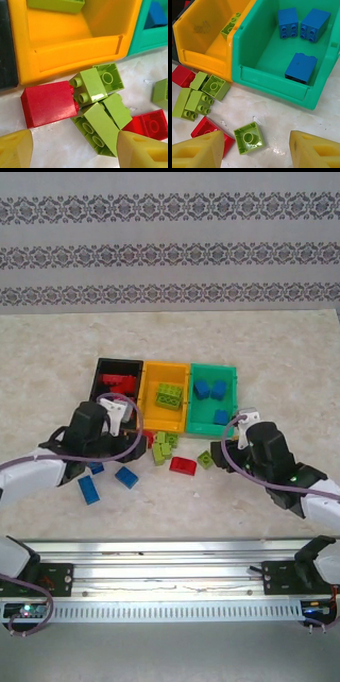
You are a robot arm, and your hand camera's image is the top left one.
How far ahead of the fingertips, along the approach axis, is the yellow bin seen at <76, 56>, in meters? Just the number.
0.072

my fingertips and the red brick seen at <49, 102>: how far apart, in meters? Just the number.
0.049

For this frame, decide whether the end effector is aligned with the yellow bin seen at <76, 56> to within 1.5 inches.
yes

